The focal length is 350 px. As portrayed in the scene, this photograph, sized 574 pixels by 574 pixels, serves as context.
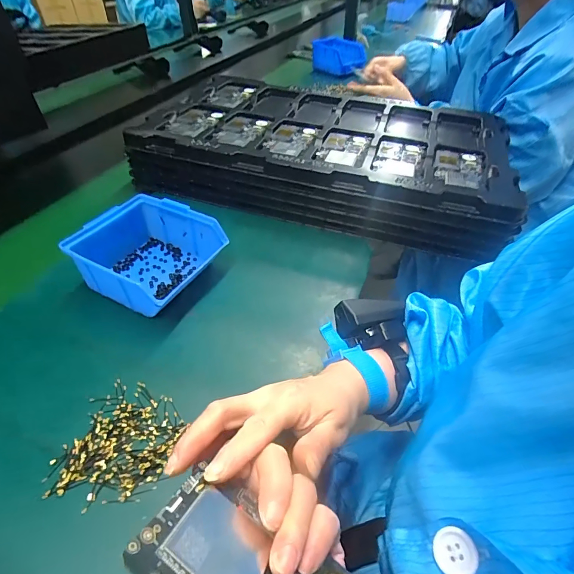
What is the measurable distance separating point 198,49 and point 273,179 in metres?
1.100

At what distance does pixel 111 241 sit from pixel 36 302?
106 mm

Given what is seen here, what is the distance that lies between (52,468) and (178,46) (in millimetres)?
1449

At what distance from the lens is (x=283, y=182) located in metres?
0.484

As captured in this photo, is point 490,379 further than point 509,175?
No

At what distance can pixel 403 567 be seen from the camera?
175 mm

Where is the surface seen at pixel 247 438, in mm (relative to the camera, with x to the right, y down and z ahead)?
(-21, 83, 194)

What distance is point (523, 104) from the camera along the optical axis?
58.8 centimetres

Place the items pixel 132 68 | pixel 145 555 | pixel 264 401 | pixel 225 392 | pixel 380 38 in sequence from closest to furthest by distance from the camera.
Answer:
1. pixel 145 555
2. pixel 264 401
3. pixel 225 392
4. pixel 132 68
5. pixel 380 38

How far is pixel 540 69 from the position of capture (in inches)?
22.42

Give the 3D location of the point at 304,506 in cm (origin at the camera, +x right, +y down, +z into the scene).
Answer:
(0.8, 10.7, 17.3)

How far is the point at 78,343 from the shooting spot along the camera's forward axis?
0.363m

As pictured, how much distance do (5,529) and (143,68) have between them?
3.748ft

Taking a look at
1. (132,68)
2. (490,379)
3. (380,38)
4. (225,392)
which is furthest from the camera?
(380,38)

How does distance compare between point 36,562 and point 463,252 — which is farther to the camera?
point 463,252

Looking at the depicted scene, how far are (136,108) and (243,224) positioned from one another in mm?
585

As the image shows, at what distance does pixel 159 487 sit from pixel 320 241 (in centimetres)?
34.7

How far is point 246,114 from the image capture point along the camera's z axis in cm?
61.1

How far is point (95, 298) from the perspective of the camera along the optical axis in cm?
40.0

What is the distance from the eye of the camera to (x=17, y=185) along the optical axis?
32.01 inches

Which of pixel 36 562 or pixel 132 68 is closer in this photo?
pixel 36 562

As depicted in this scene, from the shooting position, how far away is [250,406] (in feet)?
0.734

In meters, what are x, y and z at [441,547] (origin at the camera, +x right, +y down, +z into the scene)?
(0.073, 0.124, 0.168)
